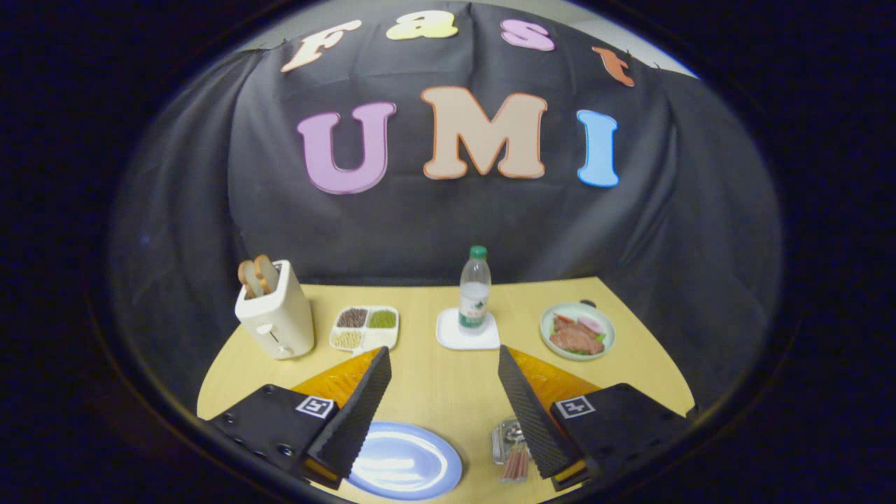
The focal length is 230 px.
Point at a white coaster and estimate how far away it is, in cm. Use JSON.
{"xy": [466, 341], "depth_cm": 45.7}
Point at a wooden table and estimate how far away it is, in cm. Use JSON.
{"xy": [448, 392], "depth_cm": 34.1}
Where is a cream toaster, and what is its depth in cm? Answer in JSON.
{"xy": [274, 318], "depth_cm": 30.5}
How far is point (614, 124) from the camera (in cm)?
45.2
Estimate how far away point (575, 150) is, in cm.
51.7
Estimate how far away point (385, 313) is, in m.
0.51
